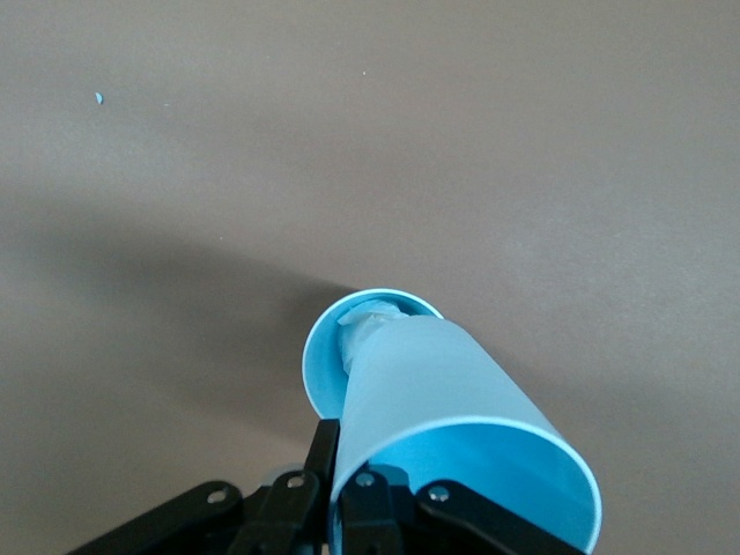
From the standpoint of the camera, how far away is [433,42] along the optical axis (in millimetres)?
288

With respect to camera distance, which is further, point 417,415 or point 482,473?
point 482,473

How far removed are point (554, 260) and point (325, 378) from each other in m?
0.162

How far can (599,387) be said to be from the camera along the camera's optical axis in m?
0.287

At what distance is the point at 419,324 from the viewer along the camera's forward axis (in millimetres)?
198

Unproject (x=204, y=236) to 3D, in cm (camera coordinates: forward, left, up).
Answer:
(29.9, 11.3, 2.9)

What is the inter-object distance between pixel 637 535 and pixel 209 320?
0.313 m

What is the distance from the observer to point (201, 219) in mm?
299

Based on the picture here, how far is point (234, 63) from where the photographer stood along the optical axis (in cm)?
29.6

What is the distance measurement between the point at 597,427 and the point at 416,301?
0.472 ft

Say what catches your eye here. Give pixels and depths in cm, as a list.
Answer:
- held cup [451, 422]: 11.2 cm
- standing cup [326, 347]: 26.0 cm

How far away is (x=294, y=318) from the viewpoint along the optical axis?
0.296m

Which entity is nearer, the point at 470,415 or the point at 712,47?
the point at 470,415

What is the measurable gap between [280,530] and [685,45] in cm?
34.8

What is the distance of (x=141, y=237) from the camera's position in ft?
0.990

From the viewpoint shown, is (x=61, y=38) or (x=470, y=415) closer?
(x=470, y=415)

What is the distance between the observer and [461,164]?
28.8cm

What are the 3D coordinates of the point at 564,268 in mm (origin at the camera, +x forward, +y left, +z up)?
(286, -123, 7)
